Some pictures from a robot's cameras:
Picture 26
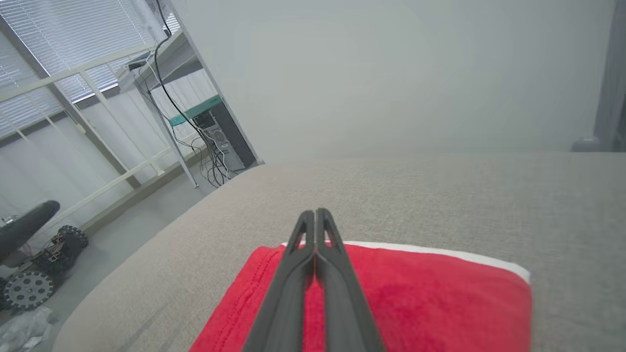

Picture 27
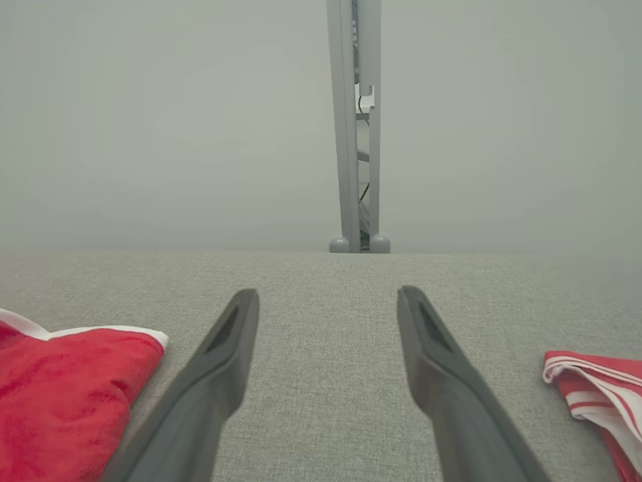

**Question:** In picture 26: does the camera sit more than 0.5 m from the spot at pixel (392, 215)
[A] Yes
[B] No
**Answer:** [B] No

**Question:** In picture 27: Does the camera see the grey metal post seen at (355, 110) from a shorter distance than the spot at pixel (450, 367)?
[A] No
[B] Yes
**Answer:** [A] No

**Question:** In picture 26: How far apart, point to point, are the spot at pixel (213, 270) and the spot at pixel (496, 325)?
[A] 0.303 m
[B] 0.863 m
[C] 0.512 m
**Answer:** [A] 0.303 m

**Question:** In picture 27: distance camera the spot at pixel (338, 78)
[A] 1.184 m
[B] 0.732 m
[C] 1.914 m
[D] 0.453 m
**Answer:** [D] 0.453 m

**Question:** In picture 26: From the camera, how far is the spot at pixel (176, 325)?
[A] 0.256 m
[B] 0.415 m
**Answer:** [A] 0.256 m

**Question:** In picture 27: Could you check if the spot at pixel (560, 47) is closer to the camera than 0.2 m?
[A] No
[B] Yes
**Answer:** [A] No

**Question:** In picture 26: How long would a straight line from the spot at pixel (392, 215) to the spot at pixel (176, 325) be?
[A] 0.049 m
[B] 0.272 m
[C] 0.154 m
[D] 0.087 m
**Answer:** [B] 0.272 m

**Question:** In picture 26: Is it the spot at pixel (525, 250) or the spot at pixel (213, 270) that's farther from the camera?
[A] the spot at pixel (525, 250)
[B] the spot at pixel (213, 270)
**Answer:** [B] the spot at pixel (213, 270)

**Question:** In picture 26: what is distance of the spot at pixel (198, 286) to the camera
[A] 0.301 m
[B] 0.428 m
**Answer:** [A] 0.301 m

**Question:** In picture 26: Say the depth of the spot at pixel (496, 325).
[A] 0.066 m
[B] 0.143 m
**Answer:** [B] 0.143 m

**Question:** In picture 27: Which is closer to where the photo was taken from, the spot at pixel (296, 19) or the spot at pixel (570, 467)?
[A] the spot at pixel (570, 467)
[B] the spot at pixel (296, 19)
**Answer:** [A] the spot at pixel (570, 467)

